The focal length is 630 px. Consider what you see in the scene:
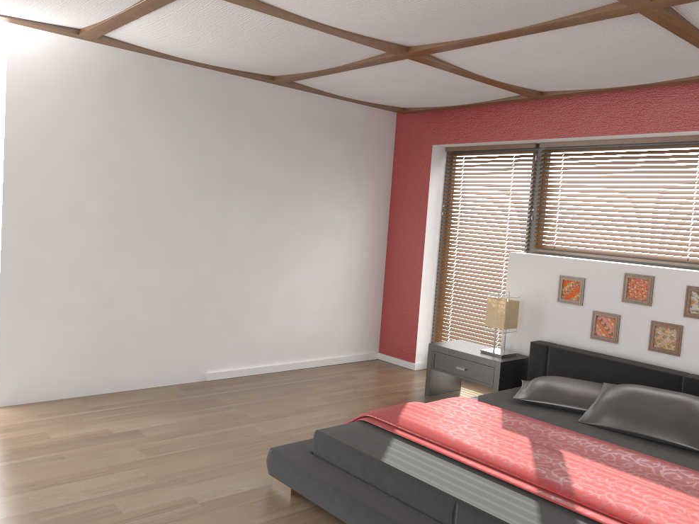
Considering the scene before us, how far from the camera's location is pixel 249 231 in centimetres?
517

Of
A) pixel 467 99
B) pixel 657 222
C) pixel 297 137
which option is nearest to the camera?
pixel 657 222

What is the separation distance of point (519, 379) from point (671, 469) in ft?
6.15

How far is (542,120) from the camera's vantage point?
4.90 meters

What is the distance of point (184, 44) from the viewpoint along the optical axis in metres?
3.74

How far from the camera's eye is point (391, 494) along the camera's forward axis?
2740 millimetres

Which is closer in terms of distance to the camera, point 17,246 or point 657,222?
point 17,246

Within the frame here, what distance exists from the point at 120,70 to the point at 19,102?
0.70 meters

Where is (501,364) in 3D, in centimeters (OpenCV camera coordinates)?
(110, 74, 454)

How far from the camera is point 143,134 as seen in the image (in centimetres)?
451

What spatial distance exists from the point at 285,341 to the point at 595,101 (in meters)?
3.15

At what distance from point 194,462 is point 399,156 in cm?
366

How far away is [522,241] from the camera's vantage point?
17.1 ft

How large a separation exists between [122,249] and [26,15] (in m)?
1.65

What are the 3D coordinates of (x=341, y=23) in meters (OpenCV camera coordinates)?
(-0.04, -1.20, 3.17)

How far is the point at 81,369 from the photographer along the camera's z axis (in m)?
4.39

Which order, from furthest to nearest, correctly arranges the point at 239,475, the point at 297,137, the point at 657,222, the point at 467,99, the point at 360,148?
the point at 360,148
the point at 297,137
the point at 467,99
the point at 657,222
the point at 239,475

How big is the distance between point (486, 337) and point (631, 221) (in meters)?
1.60

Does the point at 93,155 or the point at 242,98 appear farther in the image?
the point at 242,98

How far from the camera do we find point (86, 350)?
4403 mm

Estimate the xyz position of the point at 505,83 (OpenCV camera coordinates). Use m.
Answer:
(1.06, -1.22, 4.28)

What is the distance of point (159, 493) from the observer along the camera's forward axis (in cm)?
301

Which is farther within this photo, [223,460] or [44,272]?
[44,272]
